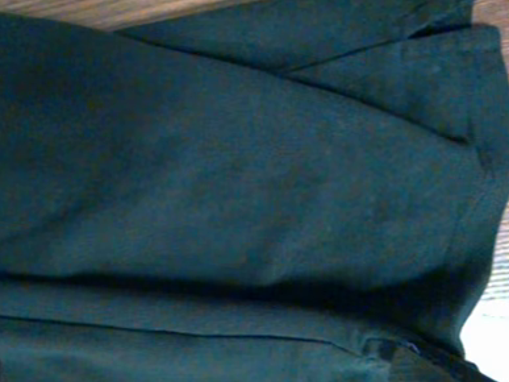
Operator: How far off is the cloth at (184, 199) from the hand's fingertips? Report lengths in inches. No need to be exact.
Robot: Distance is 5 inches.
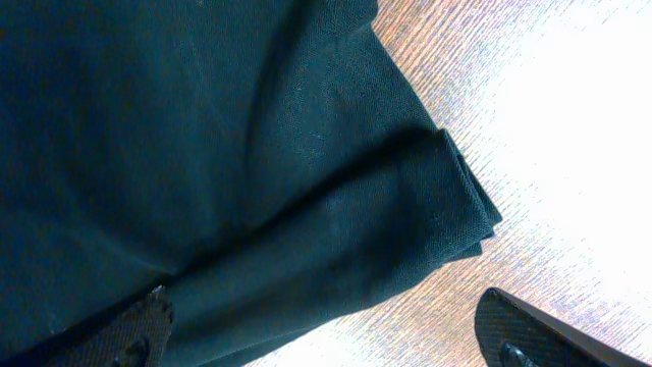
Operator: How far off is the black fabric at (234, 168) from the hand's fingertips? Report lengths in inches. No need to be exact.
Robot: Distance is 4 inches.
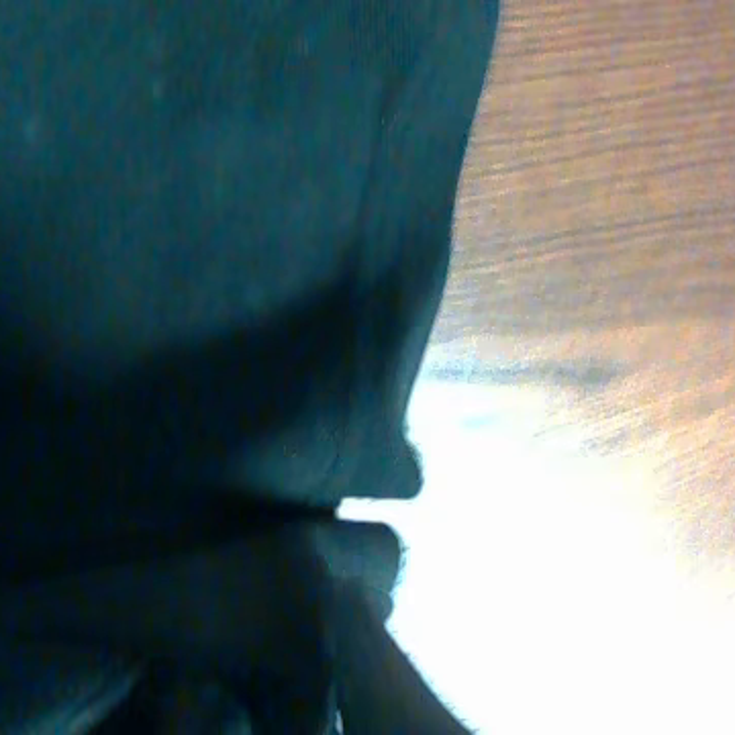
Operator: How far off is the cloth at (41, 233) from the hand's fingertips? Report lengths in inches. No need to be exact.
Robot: Distance is 3 inches.
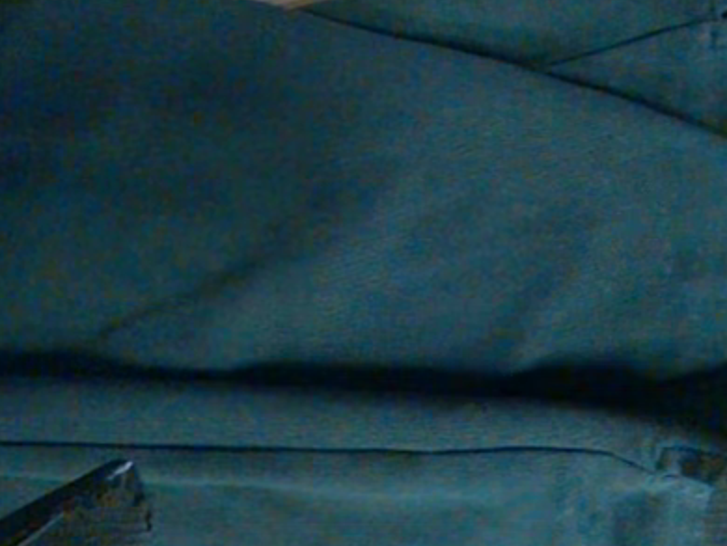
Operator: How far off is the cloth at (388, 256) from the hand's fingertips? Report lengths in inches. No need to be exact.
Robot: Distance is 5 inches.
